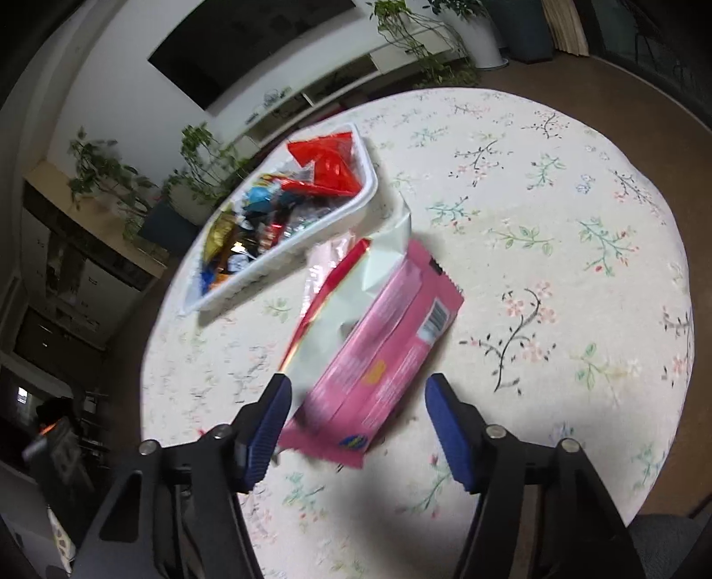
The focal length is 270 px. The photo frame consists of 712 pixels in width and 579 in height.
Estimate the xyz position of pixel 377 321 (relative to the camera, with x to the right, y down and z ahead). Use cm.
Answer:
(0.9, 0.5, 12.3)

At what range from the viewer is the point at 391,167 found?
240 mm

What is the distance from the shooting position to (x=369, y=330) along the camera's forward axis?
12.3 centimetres

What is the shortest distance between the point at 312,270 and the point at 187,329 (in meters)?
0.25

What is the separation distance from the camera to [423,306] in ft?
0.42

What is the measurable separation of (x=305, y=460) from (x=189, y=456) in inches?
3.97

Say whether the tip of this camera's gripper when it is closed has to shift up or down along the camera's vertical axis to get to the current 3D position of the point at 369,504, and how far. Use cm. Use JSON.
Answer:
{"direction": "down", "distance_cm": 6.6}

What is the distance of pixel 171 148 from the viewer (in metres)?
1.62

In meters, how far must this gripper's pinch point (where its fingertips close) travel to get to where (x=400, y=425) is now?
0.03

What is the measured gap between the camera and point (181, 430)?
0.24m

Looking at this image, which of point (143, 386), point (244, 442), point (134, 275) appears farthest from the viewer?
point (134, 275)

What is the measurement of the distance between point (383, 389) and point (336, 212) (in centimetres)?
13.4

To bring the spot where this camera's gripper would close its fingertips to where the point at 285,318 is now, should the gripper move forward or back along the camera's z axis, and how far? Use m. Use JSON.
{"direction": "forward", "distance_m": 0.087}

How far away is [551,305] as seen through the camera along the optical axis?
11.5cm

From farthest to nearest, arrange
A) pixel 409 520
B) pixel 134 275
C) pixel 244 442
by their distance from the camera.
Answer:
pixel 134 275 → pixel 409 520 → pixel 244 442

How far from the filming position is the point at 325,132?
0.40 meters

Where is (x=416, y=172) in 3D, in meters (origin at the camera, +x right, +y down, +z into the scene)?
(0.053, -0.122, 0.217)

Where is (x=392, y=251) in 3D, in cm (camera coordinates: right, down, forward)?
(2.0, -3.2, 14.8)

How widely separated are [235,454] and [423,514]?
0.09 m

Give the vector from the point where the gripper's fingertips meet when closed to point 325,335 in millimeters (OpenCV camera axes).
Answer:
(-17, -23, 12)

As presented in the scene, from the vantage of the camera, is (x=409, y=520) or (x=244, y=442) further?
(x=409, y=520)

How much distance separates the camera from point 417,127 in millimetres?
257

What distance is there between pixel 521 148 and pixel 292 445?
10.55 inches

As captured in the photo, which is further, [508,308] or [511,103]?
[511,103]

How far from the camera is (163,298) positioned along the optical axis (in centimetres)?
216.0

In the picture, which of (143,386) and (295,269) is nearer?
(295,269)

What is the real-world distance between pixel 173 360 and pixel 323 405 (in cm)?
30.7
